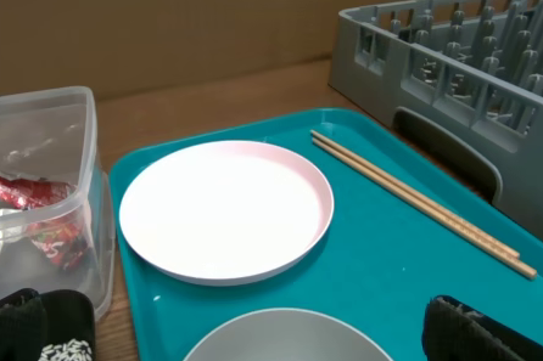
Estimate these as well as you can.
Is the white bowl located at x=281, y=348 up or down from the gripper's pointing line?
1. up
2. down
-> 2
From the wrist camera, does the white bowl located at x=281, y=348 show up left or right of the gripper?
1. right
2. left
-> 1
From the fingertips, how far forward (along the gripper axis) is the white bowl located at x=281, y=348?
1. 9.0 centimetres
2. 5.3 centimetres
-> 1
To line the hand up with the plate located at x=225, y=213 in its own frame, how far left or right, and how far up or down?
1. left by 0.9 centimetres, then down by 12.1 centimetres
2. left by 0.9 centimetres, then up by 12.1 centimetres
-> 1
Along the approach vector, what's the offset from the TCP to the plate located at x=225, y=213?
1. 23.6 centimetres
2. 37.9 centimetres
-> 1
